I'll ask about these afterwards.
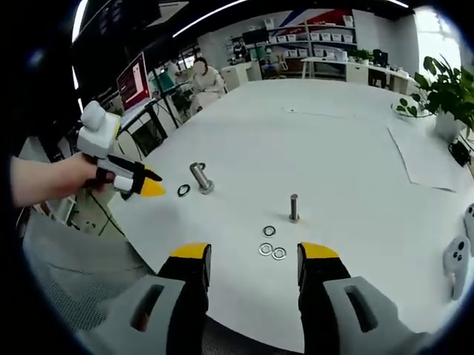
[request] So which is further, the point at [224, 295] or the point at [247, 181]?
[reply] the point at [247, 181]
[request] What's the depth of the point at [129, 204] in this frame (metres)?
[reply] 0.358 metres
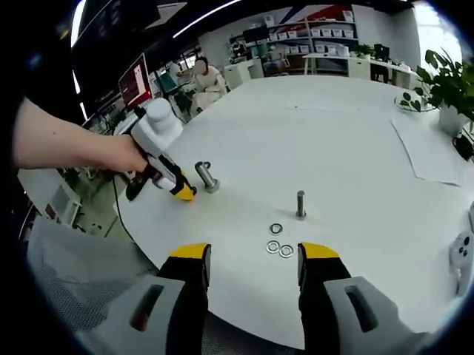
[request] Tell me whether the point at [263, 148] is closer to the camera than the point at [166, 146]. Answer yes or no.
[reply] no
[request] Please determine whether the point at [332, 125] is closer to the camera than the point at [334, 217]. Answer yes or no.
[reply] no
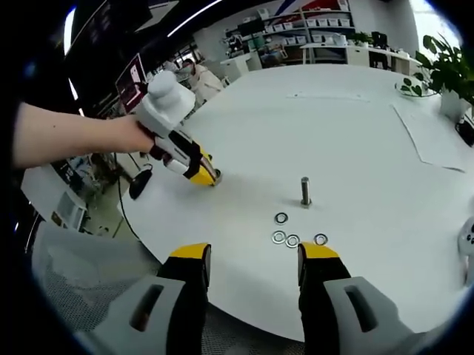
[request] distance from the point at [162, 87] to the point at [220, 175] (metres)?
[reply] 0.204 metres
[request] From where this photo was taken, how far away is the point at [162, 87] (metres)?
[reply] 0.139 metres
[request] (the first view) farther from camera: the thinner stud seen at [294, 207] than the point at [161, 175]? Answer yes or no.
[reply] no
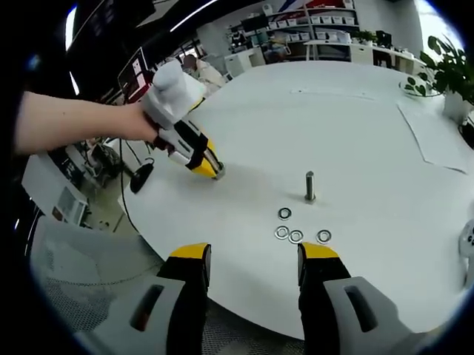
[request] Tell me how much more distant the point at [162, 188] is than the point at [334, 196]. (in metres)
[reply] 0.153 metres
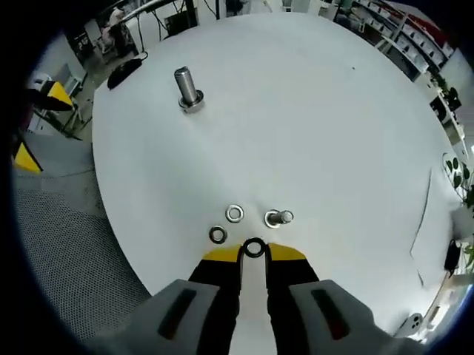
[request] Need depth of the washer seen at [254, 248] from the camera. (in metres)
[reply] 0.131 metres
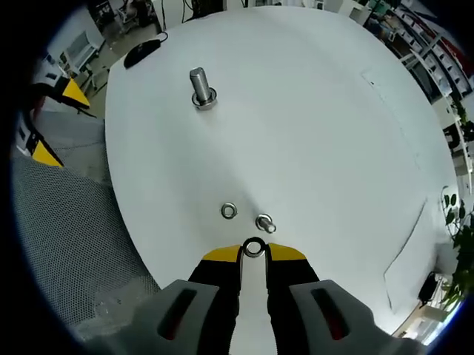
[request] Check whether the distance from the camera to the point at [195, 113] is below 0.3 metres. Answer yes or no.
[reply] yes
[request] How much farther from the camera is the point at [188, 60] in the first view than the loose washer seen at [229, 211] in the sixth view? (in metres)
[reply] 3.654 metres
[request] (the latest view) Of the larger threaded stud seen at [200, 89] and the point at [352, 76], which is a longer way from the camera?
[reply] the point at [352, 76]
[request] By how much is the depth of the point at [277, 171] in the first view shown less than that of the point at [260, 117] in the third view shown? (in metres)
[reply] 0.122 metres
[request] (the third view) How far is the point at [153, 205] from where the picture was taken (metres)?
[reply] 0.345 metres
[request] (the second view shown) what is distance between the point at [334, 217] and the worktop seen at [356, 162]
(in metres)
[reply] 0.138 metres
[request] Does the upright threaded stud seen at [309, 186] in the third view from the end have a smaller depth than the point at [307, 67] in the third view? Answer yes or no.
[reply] yes
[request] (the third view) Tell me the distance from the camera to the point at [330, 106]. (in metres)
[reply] 0.366 metres
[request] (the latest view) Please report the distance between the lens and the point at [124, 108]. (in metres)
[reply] 0.214 metres
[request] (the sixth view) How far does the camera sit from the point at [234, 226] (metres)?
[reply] 0.185 metres
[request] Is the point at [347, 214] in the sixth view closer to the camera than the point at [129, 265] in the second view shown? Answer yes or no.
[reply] yes
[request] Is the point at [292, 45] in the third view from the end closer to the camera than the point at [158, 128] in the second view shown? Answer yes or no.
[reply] no
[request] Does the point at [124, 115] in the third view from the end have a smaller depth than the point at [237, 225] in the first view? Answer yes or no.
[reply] yes
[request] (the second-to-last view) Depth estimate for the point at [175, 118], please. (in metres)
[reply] 0.197 metres
